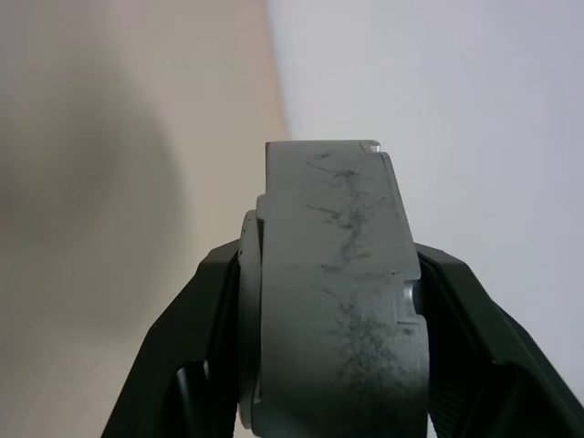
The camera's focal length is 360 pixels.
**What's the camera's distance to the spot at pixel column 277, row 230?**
7.4 cm

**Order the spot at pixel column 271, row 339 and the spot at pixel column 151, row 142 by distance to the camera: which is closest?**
The spot at pixel column 271, row 339

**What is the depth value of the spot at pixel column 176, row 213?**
18.2 cm

